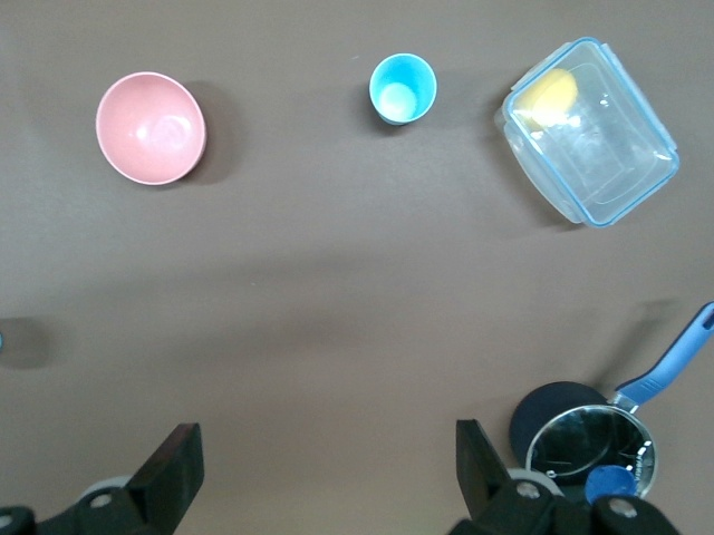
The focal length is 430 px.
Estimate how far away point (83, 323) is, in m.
0.626
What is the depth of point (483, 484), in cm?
11.5
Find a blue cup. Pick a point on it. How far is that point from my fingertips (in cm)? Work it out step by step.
Where the fingertips would meet: pixel (331, 426), depth ≈ 16.4 cm
Blue cup: pixel (403, 83), depth ≈ 56.0 cm
Forward = object depth − fingertip depth = 56.0 − 16.4 = 39.6 cm
Right of the fingertips ≈ 6.8 cm
Down from the fingertips ≈ -30.3 cm
Distance = √(forward² + right² + down²) = √(39.6² + 6.8² + (-30.3)²) = 50.3 cm
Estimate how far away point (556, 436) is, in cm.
57.2
